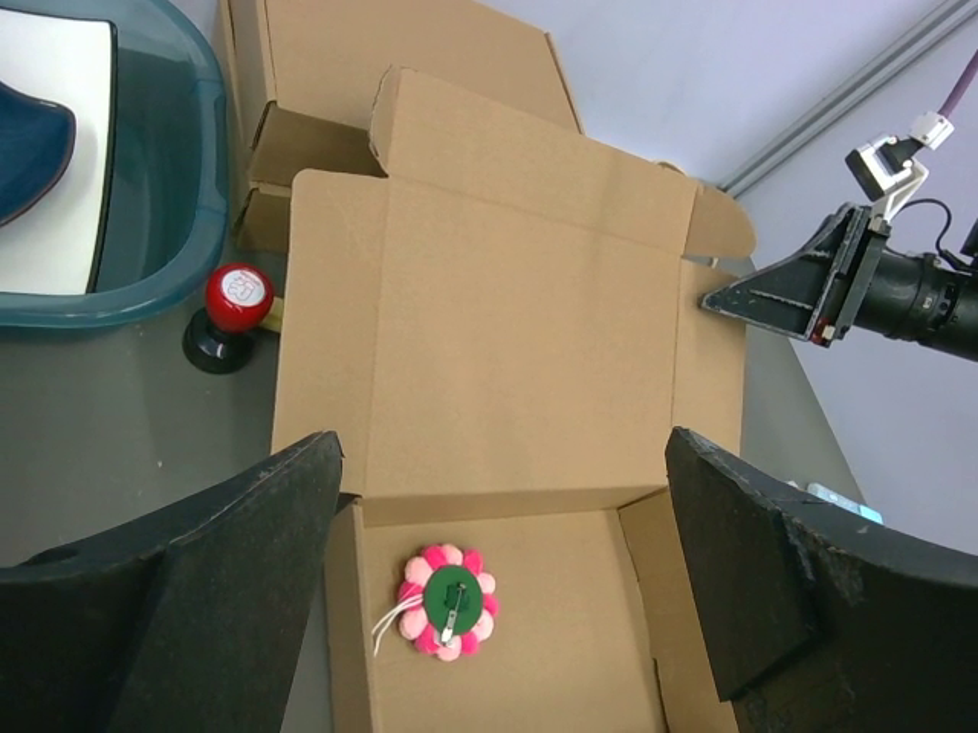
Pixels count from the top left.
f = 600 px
(1) How far forward, along the gripper's axis, is the pink flower toy from the tips of the jaws? Use a full sentence.
Solution: The remaining forward travel before the fingers are even with the pink flower toy is 4.4 centimeters.
(2) From the jaws, how far left or right is the pink flower toy? Use a full sentence.
Solution: Measured left/right from the fingertips, the pink flower toy sits 3.3 centimeters to the left.
(3) What's the depth of the pink plush flower in this frame? Use a full sentence.
Solution: In this image, the depth of the pink plush flower is roughly 36.4 centimeters.
(4) The pink plush flower, left or right of the fingertips, and how much? Use a full sentence.
Solution: The sideways correction needed to align the end effector with the pink plush flower is 5.1 centimeters to the left.
